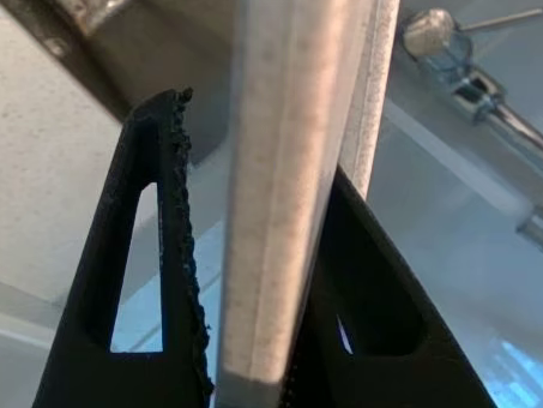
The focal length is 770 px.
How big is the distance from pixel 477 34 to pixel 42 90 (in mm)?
443

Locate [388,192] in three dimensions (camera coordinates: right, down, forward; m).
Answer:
(0.105, -0.012, 0.749)

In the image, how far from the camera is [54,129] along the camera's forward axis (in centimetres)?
50.7

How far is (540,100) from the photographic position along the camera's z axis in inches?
29.12

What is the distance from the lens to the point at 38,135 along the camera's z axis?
0.501m

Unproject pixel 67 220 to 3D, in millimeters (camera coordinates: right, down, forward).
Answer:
(-165, 13, 603)

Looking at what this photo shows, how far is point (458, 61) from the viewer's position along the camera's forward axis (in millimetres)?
686

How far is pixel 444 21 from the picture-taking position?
67.0 centimetres

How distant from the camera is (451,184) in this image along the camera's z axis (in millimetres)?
741

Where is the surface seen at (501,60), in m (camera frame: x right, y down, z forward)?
(0.208, -0.134, 0.749)

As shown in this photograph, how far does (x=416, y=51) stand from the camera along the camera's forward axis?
0.692m

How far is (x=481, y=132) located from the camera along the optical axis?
2.421 feet

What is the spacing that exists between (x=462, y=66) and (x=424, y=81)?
40 millimetres

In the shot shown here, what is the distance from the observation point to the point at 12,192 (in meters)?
0.528
